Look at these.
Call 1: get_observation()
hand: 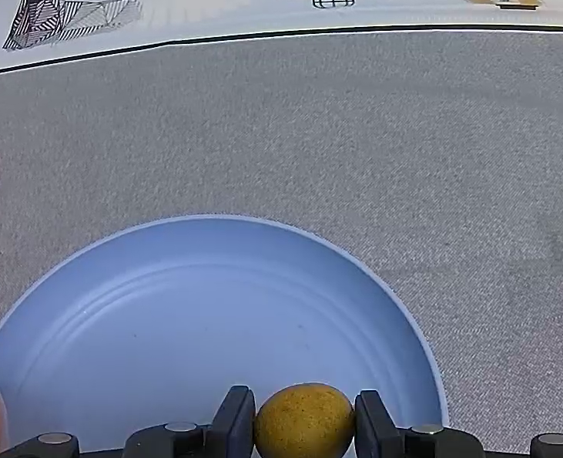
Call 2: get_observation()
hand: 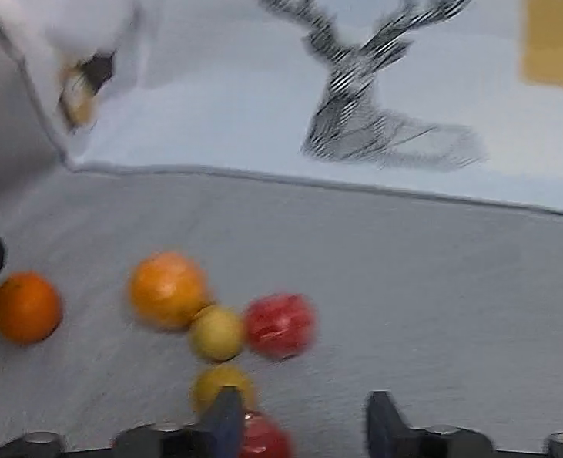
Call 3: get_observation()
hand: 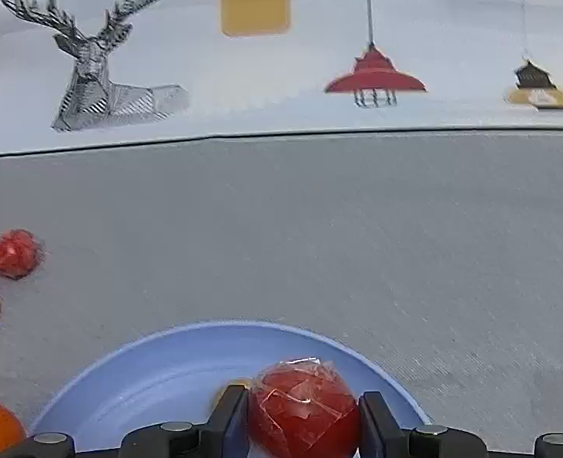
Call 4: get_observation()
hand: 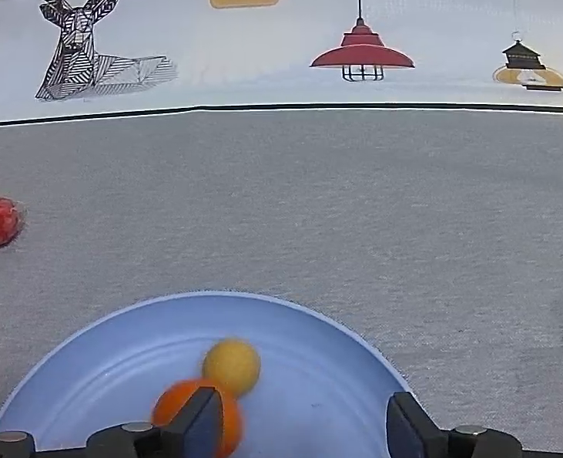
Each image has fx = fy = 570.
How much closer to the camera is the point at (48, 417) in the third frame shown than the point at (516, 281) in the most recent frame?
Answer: 1.8 inches
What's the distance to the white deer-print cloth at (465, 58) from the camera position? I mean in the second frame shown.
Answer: 15.8 inches
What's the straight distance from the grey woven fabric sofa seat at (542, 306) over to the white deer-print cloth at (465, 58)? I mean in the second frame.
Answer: 8.3 inches
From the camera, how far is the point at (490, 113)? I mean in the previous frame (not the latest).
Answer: 16.5 inches
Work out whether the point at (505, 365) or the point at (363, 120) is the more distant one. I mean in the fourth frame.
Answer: the point at (363, 120)
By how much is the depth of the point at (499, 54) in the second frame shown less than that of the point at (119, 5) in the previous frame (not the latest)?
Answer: 4.1 inches
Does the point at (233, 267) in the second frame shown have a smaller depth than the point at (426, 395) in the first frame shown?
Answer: no
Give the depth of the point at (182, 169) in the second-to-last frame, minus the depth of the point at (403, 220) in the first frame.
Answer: 5.0 inches
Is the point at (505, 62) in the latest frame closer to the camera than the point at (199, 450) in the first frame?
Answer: no
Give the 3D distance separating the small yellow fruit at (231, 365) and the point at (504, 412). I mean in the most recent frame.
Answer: 5.0 inches
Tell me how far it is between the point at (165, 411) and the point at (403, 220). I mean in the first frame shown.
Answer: 5.8 inches
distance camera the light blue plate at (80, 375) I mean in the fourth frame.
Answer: 10.3 inches
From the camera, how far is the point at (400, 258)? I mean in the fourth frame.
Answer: 12.2 inches
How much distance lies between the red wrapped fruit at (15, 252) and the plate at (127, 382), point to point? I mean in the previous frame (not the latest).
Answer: 5.2 inches
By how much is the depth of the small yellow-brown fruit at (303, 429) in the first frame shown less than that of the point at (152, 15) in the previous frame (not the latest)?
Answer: 14.6 inches
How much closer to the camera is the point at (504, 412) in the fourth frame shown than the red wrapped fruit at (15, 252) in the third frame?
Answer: 3.9 inches
